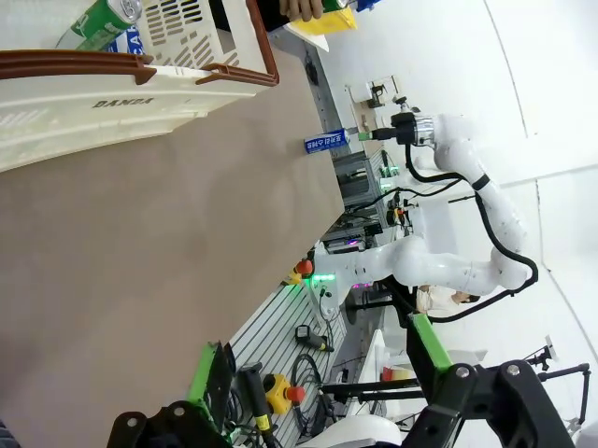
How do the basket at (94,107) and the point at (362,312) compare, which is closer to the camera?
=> the basket at (94,107)
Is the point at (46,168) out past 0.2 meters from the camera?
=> yes
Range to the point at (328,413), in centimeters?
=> 93.6 centimeters
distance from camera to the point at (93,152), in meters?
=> 0.365 meters
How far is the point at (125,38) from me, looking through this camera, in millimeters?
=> 363 millimeters
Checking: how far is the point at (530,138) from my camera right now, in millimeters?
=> 3429 millimeters
